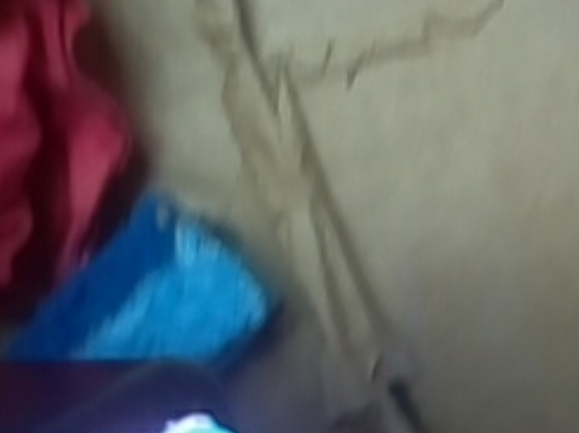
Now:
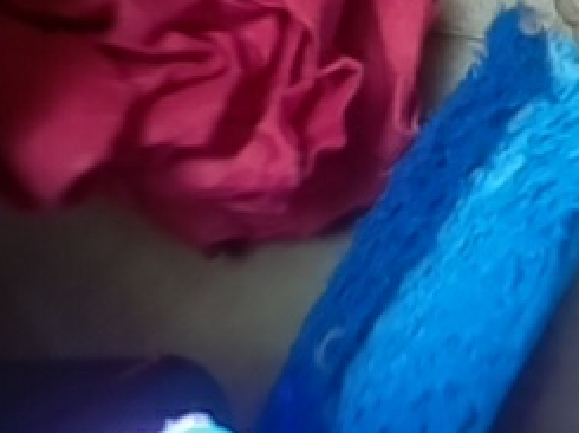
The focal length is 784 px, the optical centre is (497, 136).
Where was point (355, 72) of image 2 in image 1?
[26, 222]
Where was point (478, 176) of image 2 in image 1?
[106, 320]
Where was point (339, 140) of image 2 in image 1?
[4, 277]
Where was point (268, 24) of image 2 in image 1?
out of view
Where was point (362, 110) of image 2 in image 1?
[35, 248]
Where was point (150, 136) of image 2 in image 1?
out of view
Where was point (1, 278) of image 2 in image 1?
out of view
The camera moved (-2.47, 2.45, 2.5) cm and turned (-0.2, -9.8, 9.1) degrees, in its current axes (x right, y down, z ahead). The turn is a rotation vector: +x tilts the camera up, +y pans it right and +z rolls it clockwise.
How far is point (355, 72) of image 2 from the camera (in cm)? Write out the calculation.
In image 1: (26, 222)
Lens distortion: too large to triangulate
Depth ≈ 7.7 cm
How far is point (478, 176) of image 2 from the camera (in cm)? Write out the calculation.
In image 1: (106, 320)
Lens distortion: too large to triangulate
Depth ≈ 7.8 cm
